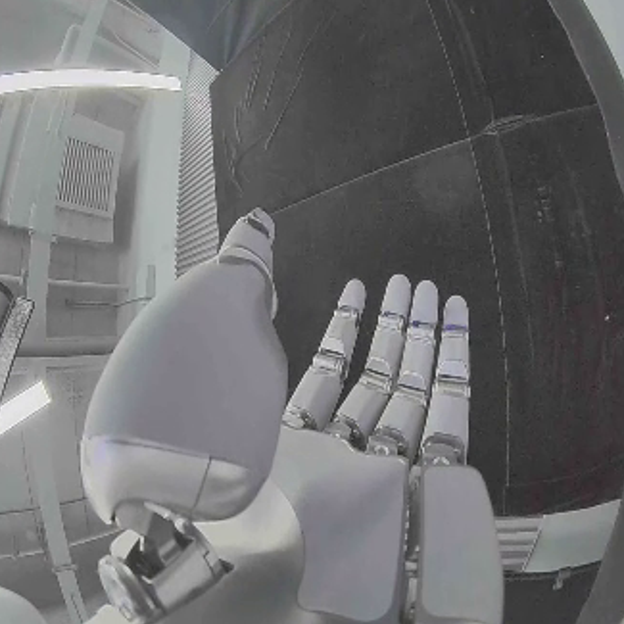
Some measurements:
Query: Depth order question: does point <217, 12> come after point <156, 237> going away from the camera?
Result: no
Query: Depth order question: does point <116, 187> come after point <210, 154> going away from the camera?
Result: yes
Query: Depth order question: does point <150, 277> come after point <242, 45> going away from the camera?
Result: yes
